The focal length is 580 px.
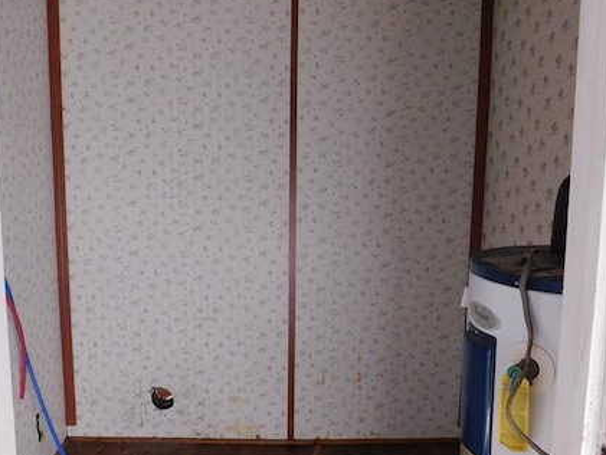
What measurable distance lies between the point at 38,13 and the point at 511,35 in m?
1.96

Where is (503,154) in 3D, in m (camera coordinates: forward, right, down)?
(2.54, 0.84, -0.31)

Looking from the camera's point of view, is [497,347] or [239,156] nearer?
[497,347]

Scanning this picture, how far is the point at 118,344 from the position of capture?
269cm

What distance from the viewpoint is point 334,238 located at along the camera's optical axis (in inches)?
107

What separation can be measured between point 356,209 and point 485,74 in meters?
0.82

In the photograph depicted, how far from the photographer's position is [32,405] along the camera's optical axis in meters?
2.25

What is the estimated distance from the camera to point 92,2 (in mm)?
2546

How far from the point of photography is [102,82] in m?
2.58

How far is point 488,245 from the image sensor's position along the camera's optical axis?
106 inches

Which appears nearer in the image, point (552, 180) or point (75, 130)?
point (552, 180)

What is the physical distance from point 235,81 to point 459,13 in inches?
40.7

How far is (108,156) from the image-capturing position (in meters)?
2.61

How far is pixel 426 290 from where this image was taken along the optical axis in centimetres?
277

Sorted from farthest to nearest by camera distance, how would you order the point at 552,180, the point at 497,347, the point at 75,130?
the point at 75,130 → the point at 552,180 → the point at 497,347

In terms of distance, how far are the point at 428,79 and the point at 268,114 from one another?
2.40 feet

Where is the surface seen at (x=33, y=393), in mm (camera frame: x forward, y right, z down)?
(2275, -1100, 679)

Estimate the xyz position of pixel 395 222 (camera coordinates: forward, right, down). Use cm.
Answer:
(272, 42, -2)

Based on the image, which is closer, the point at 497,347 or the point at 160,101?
the point at 497,347

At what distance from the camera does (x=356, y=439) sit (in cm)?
280

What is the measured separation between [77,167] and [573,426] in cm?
242

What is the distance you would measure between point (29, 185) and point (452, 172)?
1.83 meters

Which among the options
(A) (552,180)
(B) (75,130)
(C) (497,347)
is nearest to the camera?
(C) (497,347)
